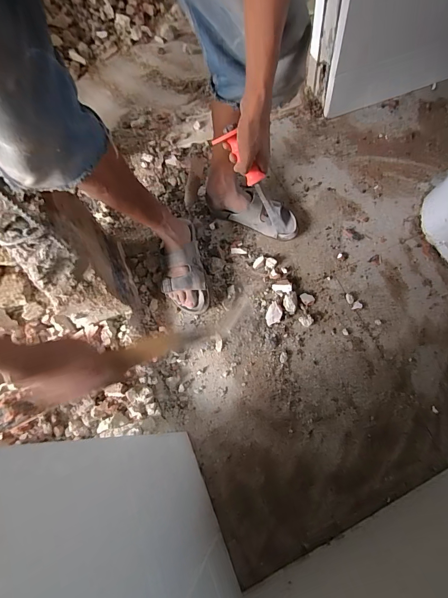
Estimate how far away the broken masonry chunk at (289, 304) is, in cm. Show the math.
Edges: (289, 292), (291, 315)
Actual size ≈ 6.0 cm
Size in pixels = √((291 - 289)² + (315 - 292)²) = 23 px
Focal length ≈ 310 px
Depth = focal length × actual size / size in pixels = 310 × 6.0 / 23 = 80.9 cm
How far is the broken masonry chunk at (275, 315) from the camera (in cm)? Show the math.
Edges: (278, 304), (268, 326)
Actual size ≈ 6.3 cm
Size in pixels = √((278 - 268)² + (326 - 304)²) = 24 px
Depth = focal length × actual size / size in pixels = 310 × 6.3 / 24 = 81.4 cm
